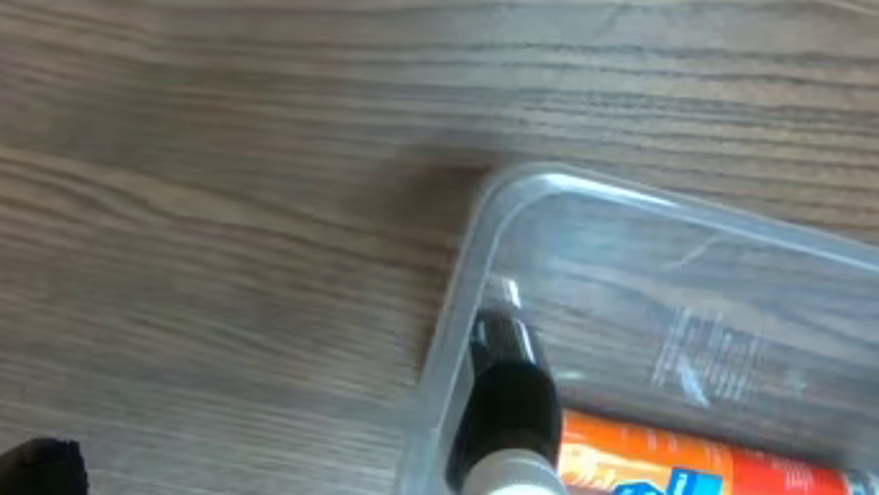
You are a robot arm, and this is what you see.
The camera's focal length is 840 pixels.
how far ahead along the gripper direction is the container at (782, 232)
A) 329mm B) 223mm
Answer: B) 223mm
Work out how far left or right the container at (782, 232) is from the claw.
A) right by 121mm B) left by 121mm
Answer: A) right by 121mm
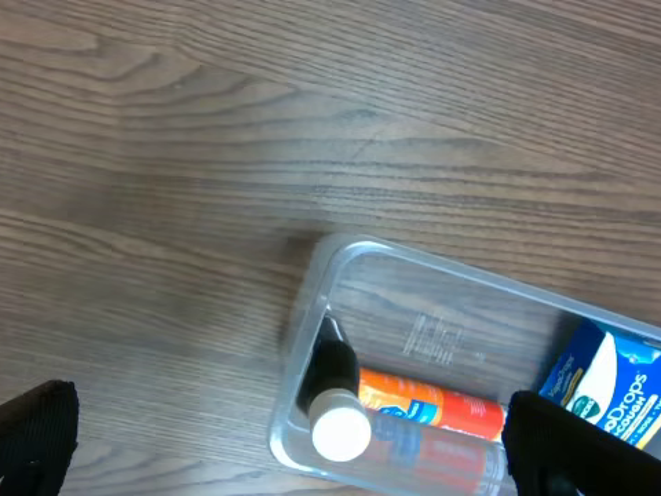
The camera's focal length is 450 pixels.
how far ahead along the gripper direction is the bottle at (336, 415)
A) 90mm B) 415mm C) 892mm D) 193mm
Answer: A) 90mm
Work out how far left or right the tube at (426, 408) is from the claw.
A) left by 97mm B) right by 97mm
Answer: B) right by 97mm
